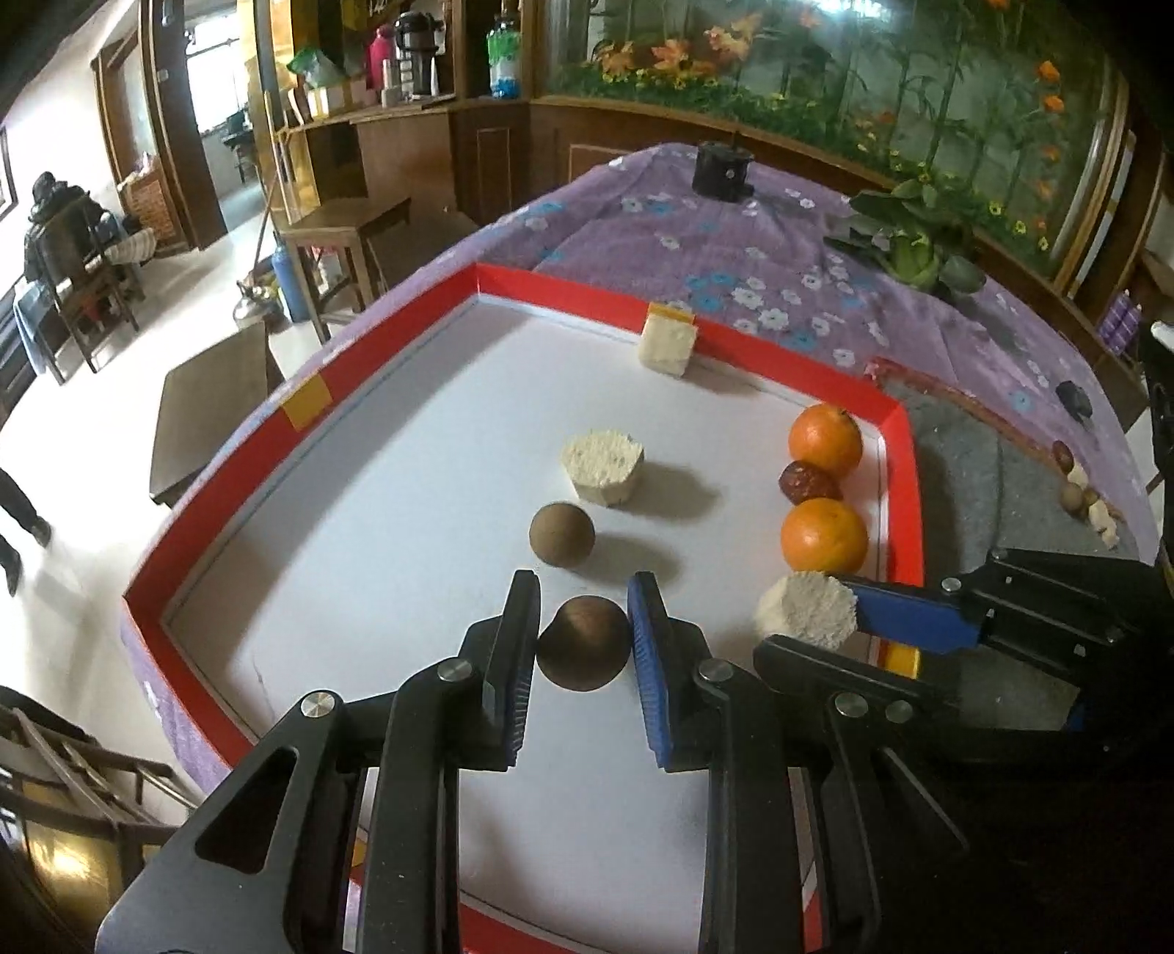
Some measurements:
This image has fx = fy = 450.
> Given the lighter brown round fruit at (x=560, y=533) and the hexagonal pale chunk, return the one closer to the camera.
the lighter brown round fruit
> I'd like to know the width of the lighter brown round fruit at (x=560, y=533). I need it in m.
~0.021 m
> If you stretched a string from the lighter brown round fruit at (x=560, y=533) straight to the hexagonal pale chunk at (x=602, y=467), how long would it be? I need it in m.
~0.033 m
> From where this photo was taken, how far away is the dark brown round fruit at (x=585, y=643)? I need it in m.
~0.105 m
